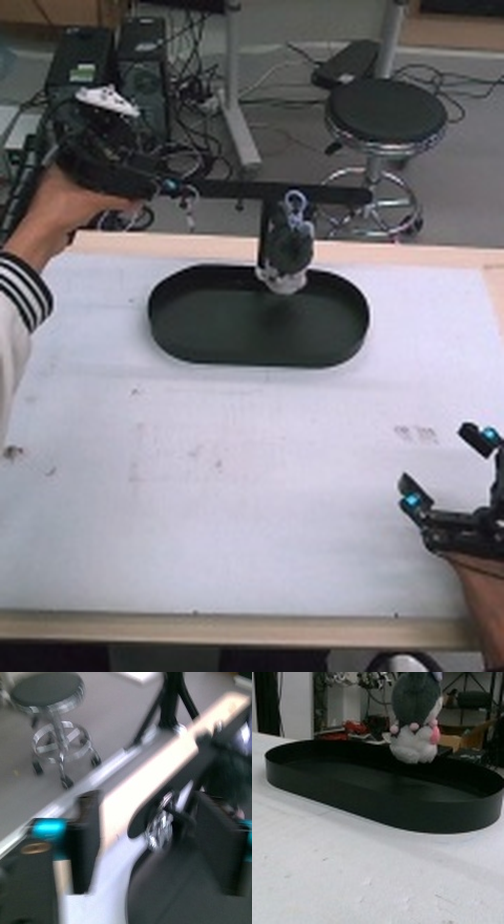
In the depth comparison of the surface at (x=458, y=705) and the tray at (x=446, y=808), the closer one is the tray at (x=446, y=808).
In the depth comparison of the surface at (x=293, y=720) and the bunny at (x=416, y=703), the closer one is the bunny at (x=416, y=703).
In the depth comparison of the surface at (x=501, y=827) and the surface at (x=368, y=779), the closer one is the surface at (x=501, y=827).
The photo places the surface at (x=371, y=784) at a depth of 415 mm.
